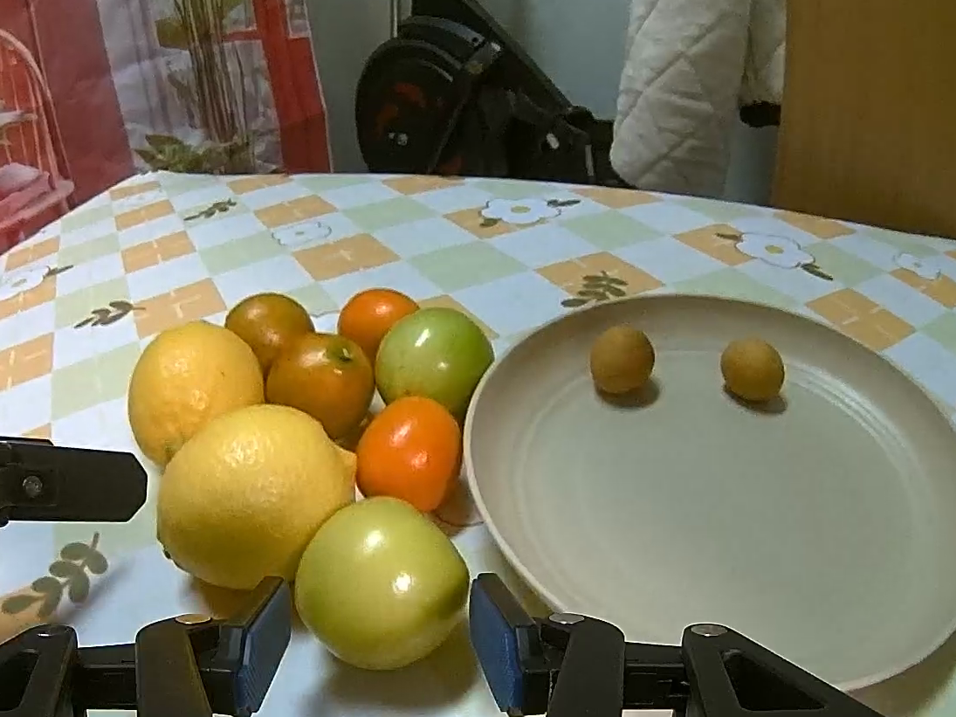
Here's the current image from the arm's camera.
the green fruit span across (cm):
4.3
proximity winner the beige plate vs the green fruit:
green fruit
